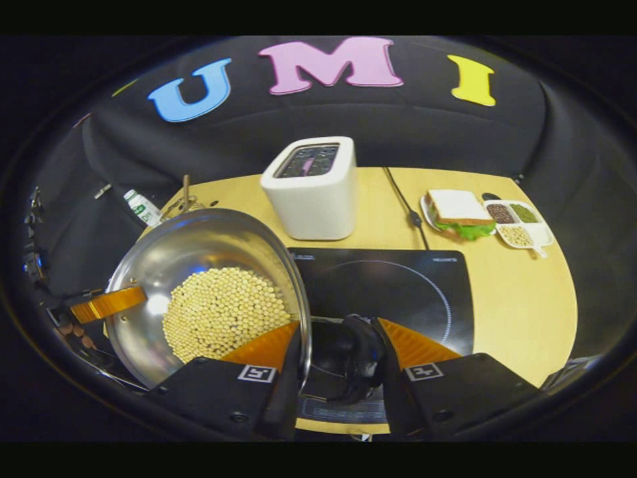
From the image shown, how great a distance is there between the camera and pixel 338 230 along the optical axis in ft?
1.009

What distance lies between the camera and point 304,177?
0.792 feet

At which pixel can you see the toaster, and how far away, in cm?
(311,188), 23.8 cm

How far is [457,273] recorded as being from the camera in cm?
22.2

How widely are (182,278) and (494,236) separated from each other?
52.6 cm

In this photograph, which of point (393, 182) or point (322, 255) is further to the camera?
point (393, 182)

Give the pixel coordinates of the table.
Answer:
(522, 305)

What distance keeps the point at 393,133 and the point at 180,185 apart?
919 millimetres

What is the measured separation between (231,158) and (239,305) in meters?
0.738

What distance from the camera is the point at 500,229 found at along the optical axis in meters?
0.267

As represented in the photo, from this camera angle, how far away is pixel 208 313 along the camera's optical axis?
0.180 meters

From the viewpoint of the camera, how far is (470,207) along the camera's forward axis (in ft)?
0.895

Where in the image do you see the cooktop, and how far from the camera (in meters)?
(389,285), 0.231 meters

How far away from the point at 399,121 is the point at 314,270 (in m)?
0.565

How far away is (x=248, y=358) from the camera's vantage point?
0.082 m

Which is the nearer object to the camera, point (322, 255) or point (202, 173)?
point (322, 255)

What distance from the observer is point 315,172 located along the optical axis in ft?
0.810

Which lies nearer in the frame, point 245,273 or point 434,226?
point 245,273

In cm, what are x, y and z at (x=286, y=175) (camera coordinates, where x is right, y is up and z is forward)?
(-4.5, 9.8, 25.8)

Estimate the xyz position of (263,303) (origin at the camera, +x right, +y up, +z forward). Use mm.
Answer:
(-54, -70, 180)

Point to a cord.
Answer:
(404,199)

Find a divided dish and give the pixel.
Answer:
(519, 224)

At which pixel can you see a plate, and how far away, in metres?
(426, 214), 0.325 metres
